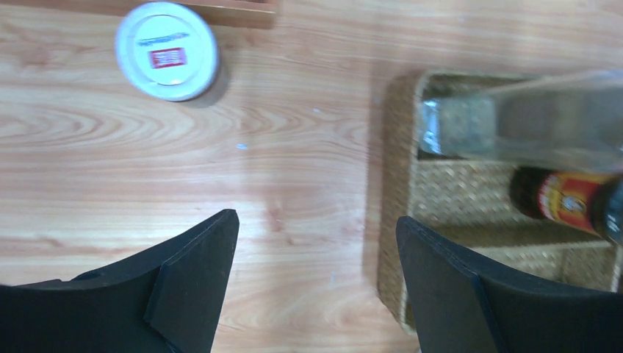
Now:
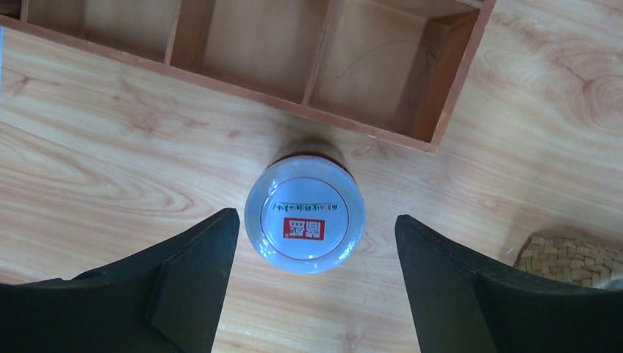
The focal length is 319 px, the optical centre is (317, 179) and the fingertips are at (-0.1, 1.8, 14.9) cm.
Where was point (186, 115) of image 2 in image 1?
[72, 43]
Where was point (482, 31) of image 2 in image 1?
out of view
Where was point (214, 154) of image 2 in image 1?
[110, 73]
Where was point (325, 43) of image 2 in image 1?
out of view
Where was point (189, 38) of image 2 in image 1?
out of view
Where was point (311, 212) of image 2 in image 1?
[169, 43]
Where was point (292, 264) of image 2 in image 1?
[168, 90]
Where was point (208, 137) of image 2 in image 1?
[99, 59]
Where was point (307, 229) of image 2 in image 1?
[170, 58]
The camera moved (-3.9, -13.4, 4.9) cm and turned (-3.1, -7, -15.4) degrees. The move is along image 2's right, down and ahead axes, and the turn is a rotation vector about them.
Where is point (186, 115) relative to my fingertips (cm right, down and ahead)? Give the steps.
Match in image 1: (72, 43)
Lens distortion: small
Corrected for the turn = (72, 43) rotated by (3.1, 7, 15.4) degrees = (166, -20)
Shift in y = -20 − 115 = -135 px
Pixels from centre = -20 − 179 = -199 px
Depth = (focal length × move down − pixels from centre × move ahead) / shift = (319 × (-13.4) − (-199) × 4.9) / (-135) = (-4274.6 − (-975.1)) / (-135) = -3299.5 / (-135) = 24.4 cm
Right of the camera = (x − centre x) × depth / focal length = (186 − 317) × 24.4 / 319 = -10.0 cm
Down from the camera = (y − centre y) × depth / focal length = (115 − 179) × 24.4 / 319 = -4.9 cm
From the fingertips = (right, down, depth) − fingertips = (-10.0, -4.9, 24.4) − (-0.1, 1.8, 14.9) = (-9.9, -6.7, 9.5) cm
If I closed now, would that point be between the fingertips? no
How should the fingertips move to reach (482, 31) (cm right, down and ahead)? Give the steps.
Match in image 1: out of view, so can't triangulate
Estimated depth ≈ 18.4 cm
Right of the camera ≈ 9.7 cm
Down from the camera ≈ -8.7 cm
From the fingertips = (right, down, depth) − fingertips = (9.7, -8.7, 18.4) − (-0.1, 1.8, 14.9) = (9.8, -10.5, 3.5) cm
If I closed now, would that point be between the fingertips? no
